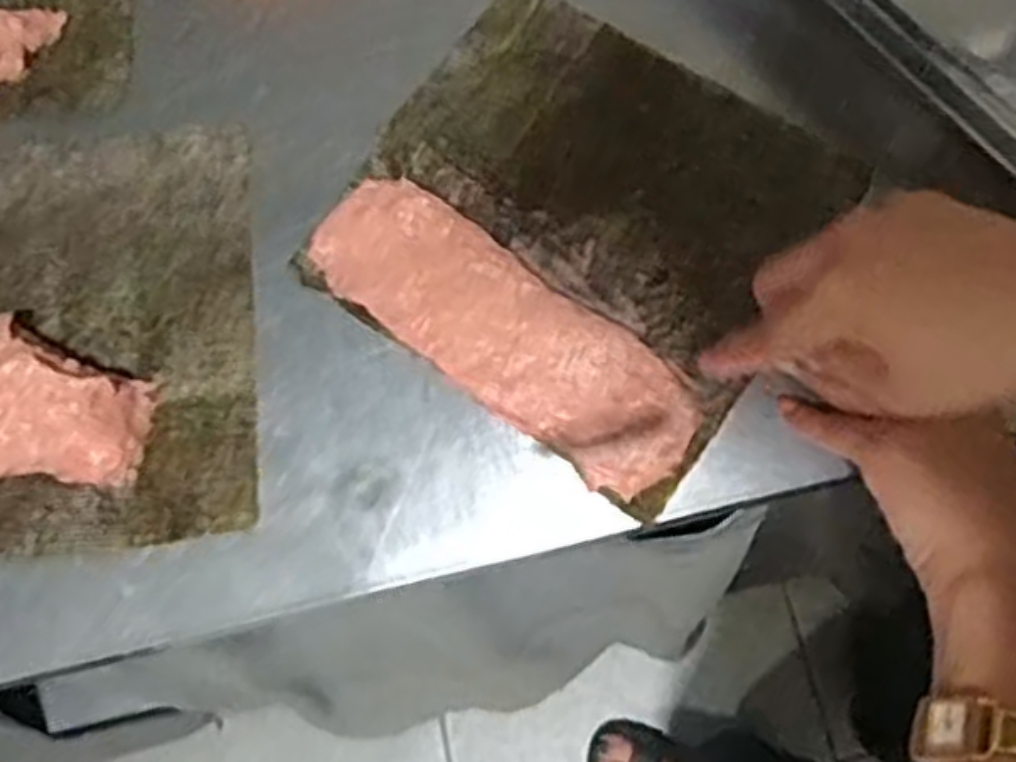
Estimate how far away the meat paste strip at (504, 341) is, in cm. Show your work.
Edges: (337, 206), (681, 463)
Actual size: about 18.5 cm
Size in the image = sqrt((681 - 337)^2 + (463 - 206)^2) = 429 px
Focal length: about 1100 px
Depth = focal length * actual size / size in the image = 1100 * 18.5 / 429 = 47.4 cm
